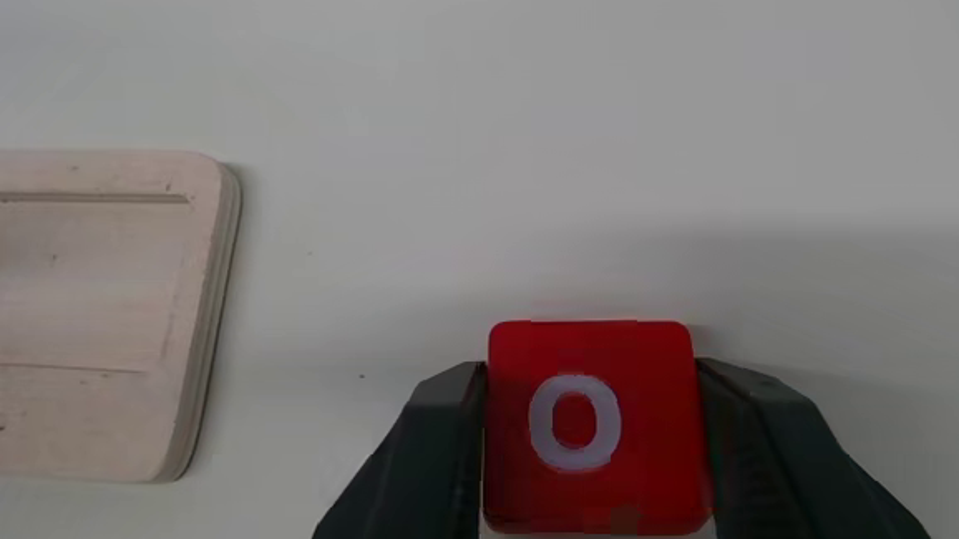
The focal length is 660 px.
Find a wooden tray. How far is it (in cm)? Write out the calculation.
Pixel: (116, 239)
Endpoints: (120, 151), (120, 480)
Apparent span = 480 - 151 = 329 px
Actual span ~ 6.6 cm
Depth = focal length * actual span / apparent span = 660 * 6.6 / 329 = 13.2 cm
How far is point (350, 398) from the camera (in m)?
0.120
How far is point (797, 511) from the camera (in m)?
0.064
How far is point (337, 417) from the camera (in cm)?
11.9
